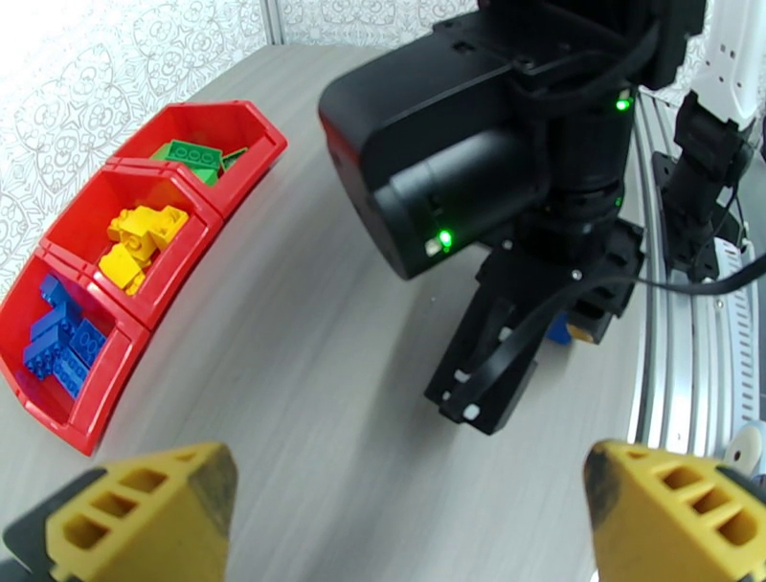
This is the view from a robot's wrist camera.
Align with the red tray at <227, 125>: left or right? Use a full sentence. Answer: Compared with the jaws, the red tray at <227, 125> is off to the left.
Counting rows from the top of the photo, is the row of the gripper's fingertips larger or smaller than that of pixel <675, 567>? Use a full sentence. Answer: The row number is smaller for the gripper's fingertips.
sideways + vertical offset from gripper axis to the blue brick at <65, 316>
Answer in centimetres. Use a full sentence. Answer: To center the blue brick at <65, 316> on the tool axis, the gripper moves 32 centimetres left and 7 centimetres down.
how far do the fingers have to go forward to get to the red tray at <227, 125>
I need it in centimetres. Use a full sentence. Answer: The forward distance from the fingertips along the approach axis to the red tray at <227, 125> is 37 centimetres.
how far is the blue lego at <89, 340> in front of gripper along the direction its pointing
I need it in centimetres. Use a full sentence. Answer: The remaining forward travel before the fingers are even with the blue lego at <89, 340> is 15 centimetres.
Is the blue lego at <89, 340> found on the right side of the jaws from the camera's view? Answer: No
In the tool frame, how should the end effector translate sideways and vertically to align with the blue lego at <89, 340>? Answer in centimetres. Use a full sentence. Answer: The in-plane displacement from the gripper axis to the blue lego at <89, 340> amounts to 28 centimetres left and 9 centimetres down.
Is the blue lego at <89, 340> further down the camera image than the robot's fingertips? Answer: No.
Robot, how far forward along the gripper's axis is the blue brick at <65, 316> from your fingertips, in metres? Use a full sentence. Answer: The forward offset of the blue brick at <65, 316> from the gripper's fingertips along the gripper's axis is 0.17 metres.
